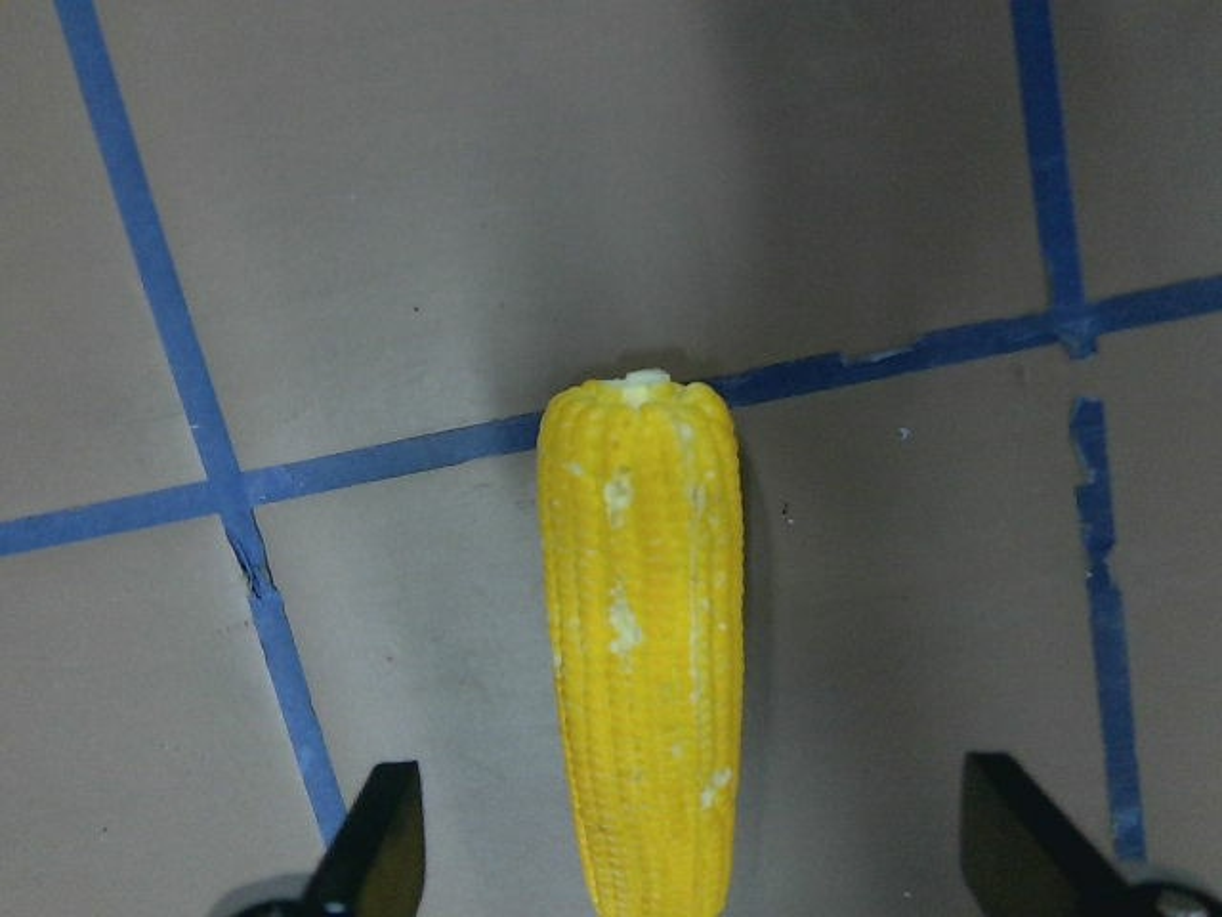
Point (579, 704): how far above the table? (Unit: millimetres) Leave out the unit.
42
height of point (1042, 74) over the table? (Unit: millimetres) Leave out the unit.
0
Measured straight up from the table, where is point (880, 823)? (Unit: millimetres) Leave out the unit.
0
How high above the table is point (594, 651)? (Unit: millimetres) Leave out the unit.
46
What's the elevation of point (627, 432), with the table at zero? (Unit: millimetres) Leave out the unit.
45
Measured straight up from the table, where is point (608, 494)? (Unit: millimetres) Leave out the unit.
48
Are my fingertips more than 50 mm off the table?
Yes.
